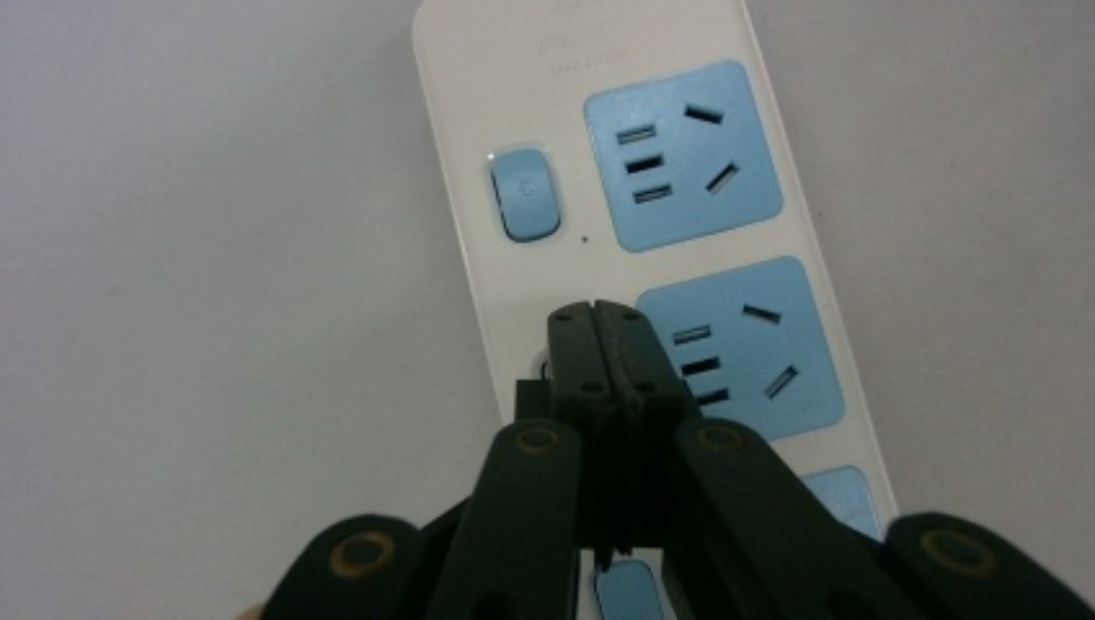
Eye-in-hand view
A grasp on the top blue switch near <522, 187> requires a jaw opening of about 0.4 inches.
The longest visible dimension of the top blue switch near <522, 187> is 0.8 inches.
